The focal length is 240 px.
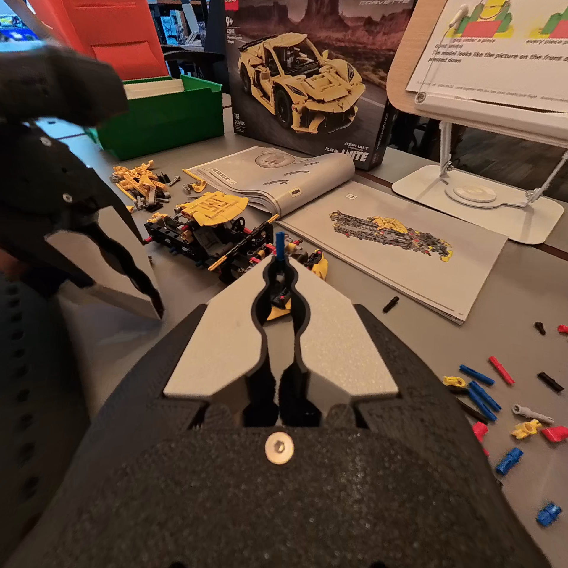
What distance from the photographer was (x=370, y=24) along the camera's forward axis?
0.35m

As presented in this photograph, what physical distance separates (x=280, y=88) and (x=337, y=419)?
61.2 centimetres

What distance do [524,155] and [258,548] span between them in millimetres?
3458

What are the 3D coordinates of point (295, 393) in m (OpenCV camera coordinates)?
(0.010, 0.089, 0.194)

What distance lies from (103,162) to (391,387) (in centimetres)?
66.9

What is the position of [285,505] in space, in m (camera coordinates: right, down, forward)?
(0.000, 0.039, 0.042)

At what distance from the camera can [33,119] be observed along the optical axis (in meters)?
0.12

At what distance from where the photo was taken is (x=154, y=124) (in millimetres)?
506

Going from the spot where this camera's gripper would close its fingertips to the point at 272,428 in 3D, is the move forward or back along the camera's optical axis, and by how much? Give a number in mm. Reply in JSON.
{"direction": "back", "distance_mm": 99}

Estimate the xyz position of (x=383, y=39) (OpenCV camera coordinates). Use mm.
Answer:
(148, -363, 353)

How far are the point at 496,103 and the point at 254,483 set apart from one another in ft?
1.38

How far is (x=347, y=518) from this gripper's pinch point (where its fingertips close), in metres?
0.12

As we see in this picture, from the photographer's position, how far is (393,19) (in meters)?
0.34

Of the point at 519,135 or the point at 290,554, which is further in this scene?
the point at 519,135

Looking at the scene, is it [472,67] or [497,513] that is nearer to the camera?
[497,513]

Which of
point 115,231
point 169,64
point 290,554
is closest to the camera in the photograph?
point 290,554

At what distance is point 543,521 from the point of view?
0.462 ft

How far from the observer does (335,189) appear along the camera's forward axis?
1.364ft

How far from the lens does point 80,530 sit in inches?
1.56

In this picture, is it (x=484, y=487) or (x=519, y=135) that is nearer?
(x=484, y=487)

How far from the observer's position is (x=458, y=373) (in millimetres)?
205

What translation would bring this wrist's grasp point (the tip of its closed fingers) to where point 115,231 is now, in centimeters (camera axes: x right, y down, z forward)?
(-14.1, -2.9, 4.8)

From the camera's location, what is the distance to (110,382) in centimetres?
20.0

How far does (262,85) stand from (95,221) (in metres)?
0.50

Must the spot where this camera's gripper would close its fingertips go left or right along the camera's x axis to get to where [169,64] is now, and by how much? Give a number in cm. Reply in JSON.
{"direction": "left", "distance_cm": 60.6}

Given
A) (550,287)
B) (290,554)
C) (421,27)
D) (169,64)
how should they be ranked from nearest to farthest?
(290,554) < (550,287) < (421,27) < (169,64)

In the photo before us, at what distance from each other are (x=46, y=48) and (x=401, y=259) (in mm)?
328
